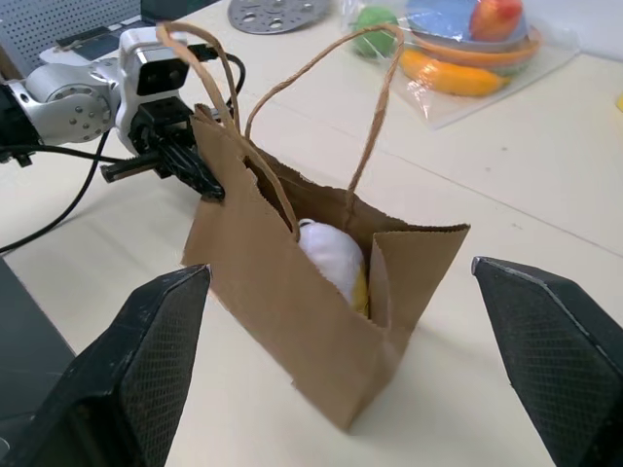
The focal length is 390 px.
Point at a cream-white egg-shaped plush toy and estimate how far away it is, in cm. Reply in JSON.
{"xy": [333, 261], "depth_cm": 20.3}
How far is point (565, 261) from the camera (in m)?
0.34
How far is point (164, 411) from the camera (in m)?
0.07
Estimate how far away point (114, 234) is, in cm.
38.9
